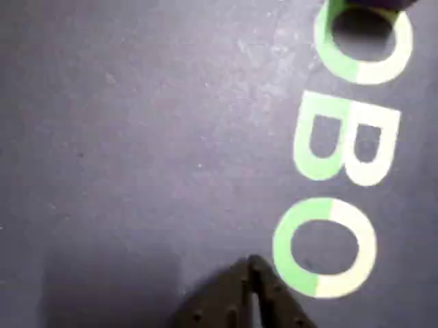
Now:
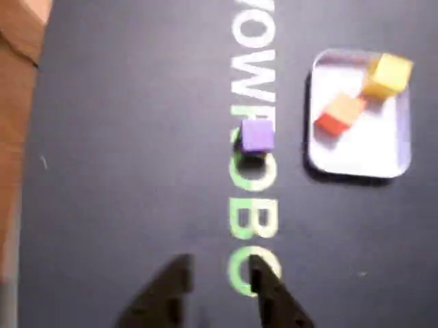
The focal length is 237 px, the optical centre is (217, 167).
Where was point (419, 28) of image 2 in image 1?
out of view
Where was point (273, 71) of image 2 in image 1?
out of view
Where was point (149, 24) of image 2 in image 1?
out of view
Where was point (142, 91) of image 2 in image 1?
out of view
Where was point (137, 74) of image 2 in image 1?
out of view
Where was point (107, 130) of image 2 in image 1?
out of view
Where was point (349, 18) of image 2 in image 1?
out of view
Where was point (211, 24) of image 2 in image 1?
out of view
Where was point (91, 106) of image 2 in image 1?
out of view
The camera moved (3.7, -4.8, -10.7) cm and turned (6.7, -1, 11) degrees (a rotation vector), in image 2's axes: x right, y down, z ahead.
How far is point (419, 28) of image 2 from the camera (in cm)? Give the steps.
Match in image 1: out of view, so can't triangulate
Estimated depth ≈ 26.0 cm
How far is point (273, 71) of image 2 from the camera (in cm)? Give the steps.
Match in image 1: out of view, so can't triangulate
Estimated depth ≈ 24.7 cm
